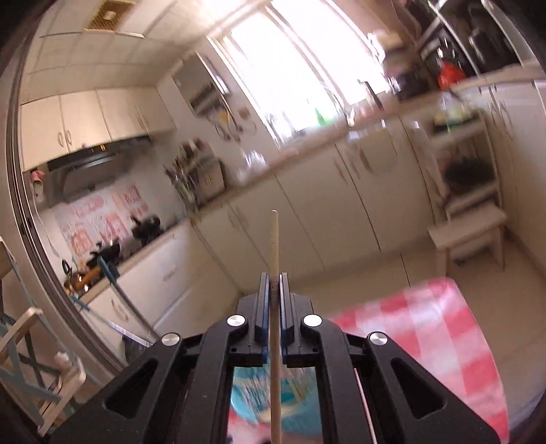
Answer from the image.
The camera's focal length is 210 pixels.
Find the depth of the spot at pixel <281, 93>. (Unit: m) 1.43 meters
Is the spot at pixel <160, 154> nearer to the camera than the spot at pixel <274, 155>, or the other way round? the spot at pixel <274, 155>
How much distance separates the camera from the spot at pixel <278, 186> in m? 1.17 meters
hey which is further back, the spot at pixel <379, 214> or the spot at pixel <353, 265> the spot at pixel <353, 265>
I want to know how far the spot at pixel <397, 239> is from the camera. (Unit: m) 1.07 meters
